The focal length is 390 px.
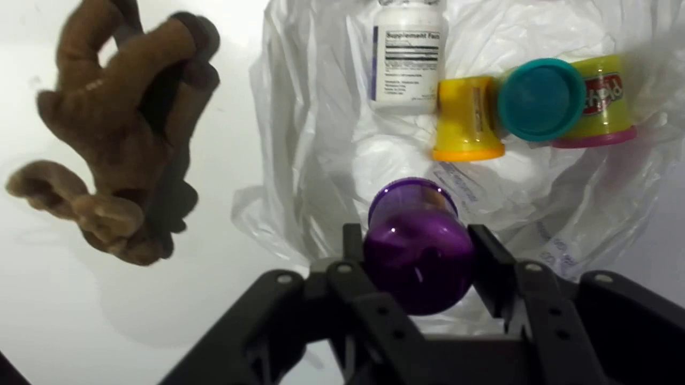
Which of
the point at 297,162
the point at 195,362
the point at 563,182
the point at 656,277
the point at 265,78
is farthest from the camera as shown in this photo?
the point at 656,277

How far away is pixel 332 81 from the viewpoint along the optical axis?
299 millimetres

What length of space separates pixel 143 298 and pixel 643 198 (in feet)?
1.482

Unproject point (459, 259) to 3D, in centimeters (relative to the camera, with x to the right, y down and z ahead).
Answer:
(4.3, 2.4, 14.8)

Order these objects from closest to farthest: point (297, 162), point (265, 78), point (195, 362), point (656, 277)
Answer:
point (195, 362) → point (265, 78) → point (297, 162) → point (656, 277)

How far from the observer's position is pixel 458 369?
8.5 cm

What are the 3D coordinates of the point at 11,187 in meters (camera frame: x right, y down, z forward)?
(-0.246, -0.006, 0.290)

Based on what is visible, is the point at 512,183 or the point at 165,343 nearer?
the point at 512,183

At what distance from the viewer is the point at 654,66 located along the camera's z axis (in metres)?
0.249

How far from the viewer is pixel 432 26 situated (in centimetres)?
24.7

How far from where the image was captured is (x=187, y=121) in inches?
12.56

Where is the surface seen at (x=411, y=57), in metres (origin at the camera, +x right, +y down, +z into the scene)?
(0.043, -0.088, 0.250)

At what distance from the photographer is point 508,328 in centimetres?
12.6

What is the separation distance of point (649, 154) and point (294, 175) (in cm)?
22.9

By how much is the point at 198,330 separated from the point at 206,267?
8.4 centimetres

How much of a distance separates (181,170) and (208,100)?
71 mm

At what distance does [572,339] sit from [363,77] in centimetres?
23.8

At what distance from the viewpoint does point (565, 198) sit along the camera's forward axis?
0.987 ft

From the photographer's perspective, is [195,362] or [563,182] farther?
[563,182]

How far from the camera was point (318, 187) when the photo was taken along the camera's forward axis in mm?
295

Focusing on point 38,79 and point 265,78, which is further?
point 38,79

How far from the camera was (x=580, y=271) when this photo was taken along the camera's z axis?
10.63 inches

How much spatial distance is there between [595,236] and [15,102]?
1.584 ft
